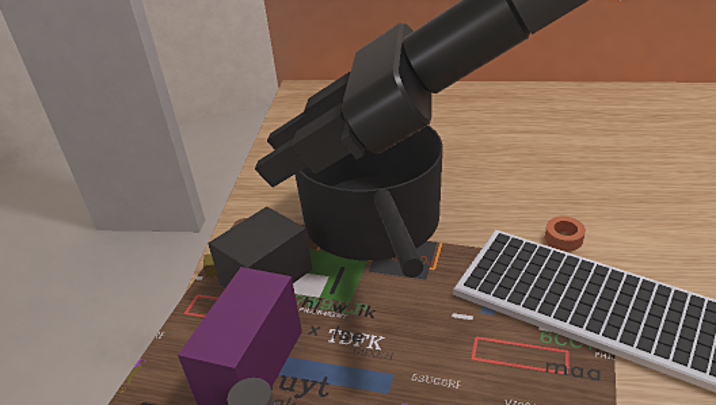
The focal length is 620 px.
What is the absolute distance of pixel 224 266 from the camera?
766 mm

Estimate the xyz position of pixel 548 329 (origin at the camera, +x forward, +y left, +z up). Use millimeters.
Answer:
(699, -220, -147)

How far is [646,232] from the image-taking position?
0.828 metres

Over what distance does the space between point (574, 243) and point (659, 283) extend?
0.389 feet

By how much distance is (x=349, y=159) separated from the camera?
949 mm

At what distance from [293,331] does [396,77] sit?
41.6 cm

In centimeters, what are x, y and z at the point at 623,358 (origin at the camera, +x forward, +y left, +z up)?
(66.2, -29.3, -17.3)

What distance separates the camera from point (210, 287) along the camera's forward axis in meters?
0.804

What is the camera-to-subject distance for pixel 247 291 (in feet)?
2.182

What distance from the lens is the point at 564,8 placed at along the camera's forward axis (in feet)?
1.190

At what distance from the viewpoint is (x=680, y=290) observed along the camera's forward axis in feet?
2.352

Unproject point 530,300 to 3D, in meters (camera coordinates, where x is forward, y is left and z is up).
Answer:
(0.720, -0.205, -0.116)

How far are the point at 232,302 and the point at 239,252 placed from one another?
0.102m

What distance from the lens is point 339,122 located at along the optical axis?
39.9 cm

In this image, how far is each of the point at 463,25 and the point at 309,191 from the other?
447 millimetres

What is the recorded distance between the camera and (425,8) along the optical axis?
45.35 inches
